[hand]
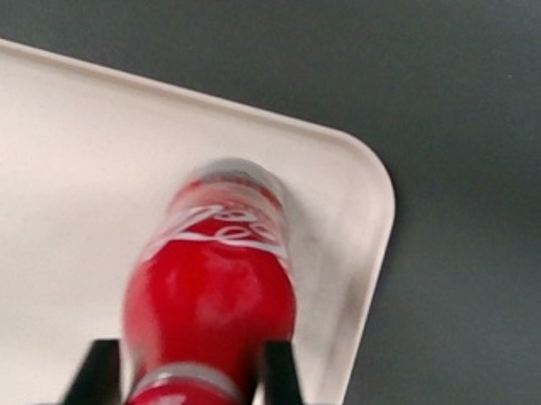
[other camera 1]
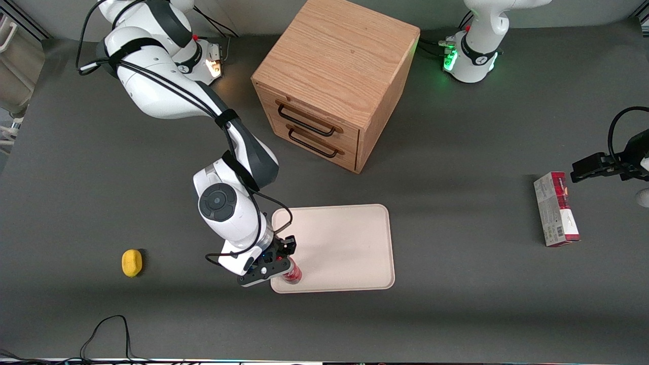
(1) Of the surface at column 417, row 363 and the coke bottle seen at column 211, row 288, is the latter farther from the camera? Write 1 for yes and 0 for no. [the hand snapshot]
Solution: 0
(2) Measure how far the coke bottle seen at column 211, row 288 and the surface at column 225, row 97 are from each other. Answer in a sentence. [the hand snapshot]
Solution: In the real scene, the coke bottle seen at column 211, row 288 and the surface at column 225, row 97 are separated by 163 millimetres, point to point.
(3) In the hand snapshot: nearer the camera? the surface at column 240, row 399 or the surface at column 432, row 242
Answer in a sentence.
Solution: Between the surface at column 240, row 399 and the surface at column 432, row 242, the lens is nearest to the surface at column 240, row 399.
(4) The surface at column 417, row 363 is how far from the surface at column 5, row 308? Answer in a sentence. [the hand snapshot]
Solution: The direct distance between the surface at column 5, row 308 and the surface at column 417, row 363 works out to 194 millimetres.
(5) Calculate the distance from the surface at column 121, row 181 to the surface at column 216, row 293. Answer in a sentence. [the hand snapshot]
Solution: The distance of the surface at column 121, row 181 from the surface at column 216, row 293 is about 163 millimetres.
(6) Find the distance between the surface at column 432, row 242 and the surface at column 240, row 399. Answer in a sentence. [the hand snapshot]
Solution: The real-world distance between the surface at column 432, row 242 and the surface at column 240, row 399 is approximately 189 millimetres.
